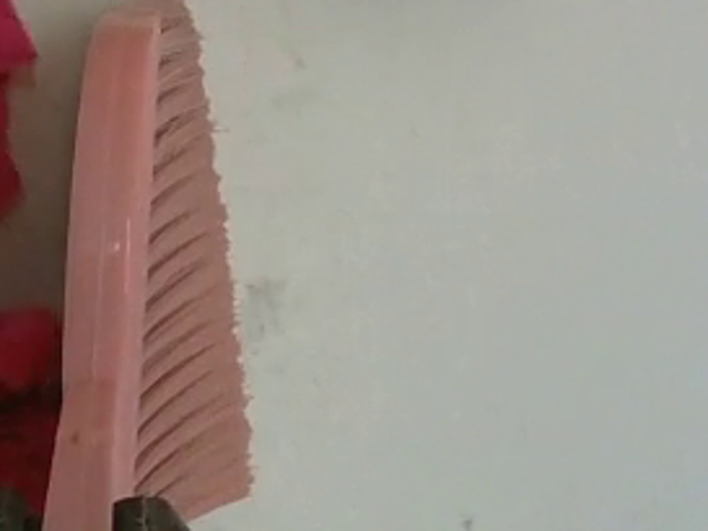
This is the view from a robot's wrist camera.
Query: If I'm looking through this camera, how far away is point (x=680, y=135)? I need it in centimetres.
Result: 38.1 cm
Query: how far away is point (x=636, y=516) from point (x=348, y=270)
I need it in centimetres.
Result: 15.2 cm
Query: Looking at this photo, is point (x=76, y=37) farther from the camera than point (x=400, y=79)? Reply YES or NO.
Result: NO
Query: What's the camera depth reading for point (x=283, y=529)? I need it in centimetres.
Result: 29.2 cm
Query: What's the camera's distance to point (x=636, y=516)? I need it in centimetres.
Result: 38.8 cm
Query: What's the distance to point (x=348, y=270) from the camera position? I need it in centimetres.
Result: 29.8 cm
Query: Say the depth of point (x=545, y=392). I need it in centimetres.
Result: 35.3 cm
